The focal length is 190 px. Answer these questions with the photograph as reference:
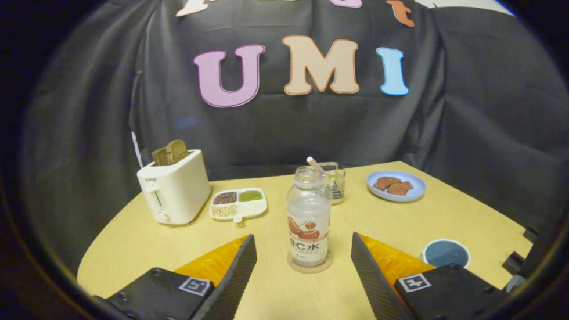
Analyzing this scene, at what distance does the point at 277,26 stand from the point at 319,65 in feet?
0.92

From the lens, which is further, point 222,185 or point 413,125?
point 413,125

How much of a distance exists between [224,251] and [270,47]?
0.79m

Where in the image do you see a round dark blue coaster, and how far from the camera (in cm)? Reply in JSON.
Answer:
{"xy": [446, 253], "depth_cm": 16.9}

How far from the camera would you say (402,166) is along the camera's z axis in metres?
0.71

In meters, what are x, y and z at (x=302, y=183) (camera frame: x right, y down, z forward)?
(0.022, 0.034, 0.238)

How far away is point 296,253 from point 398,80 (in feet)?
3.17

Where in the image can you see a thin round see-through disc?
(309,266)

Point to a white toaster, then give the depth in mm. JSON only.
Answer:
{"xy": [175, 186], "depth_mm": 374}

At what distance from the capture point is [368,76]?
2.396 feet

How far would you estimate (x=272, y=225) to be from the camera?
42.1 centimetres

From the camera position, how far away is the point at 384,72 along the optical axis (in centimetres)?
73.1

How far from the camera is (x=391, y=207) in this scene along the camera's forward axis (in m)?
0.44

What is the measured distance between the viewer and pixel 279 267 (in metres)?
0.29

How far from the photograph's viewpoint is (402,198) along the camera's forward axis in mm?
444

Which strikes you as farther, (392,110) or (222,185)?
(392,110)

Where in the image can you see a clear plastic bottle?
(309,221)

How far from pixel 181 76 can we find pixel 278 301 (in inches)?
34.60

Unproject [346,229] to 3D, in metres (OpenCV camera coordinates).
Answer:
(0.134, 0.178, 0.380)

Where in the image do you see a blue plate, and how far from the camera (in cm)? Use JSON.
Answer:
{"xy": [396, 184], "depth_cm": 52.1}

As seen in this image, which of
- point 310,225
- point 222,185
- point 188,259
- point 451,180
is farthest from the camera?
point 451,180

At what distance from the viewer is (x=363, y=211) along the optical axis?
44.2 cm

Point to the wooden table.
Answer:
[291,313]
